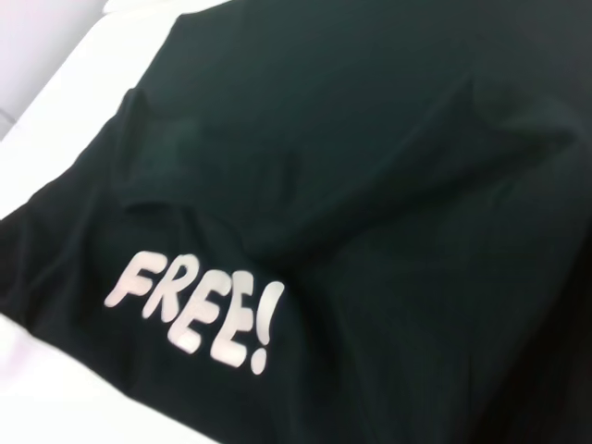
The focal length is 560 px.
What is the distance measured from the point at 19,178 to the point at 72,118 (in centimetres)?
9.7

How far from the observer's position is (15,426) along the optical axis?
1.353ft

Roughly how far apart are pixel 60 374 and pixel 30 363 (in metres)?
0.044

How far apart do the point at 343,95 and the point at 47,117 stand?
19.89 inches

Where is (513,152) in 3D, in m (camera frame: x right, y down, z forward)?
(0.127, -0.043, 0.338)

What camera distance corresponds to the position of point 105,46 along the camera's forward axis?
78.6 cm

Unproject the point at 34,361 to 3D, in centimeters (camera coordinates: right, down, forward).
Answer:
(-21.1, 10.9, 44.8)

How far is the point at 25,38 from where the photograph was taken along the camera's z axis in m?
0.854

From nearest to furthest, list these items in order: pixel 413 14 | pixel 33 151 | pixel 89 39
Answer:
pixel 413 14, pixel 33 151, pixel 89 39

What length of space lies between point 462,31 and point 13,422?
43.1cm

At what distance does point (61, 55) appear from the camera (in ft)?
2.938

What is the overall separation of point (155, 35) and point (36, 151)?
8.21 inches

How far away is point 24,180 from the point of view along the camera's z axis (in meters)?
0.676

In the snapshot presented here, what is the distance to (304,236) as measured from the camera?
365mm

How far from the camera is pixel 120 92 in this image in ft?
2.171

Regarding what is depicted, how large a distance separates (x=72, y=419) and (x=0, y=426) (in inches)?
3.18

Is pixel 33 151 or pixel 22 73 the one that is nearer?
pixel 33 151

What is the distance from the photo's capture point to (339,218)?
363 millimetres

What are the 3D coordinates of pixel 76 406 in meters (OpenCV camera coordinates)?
(-0.155, 0.126, 0.390)

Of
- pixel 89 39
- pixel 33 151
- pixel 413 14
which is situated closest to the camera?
pixel 413 14

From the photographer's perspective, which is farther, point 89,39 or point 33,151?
point 89,39

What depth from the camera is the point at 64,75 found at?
82.0 cm
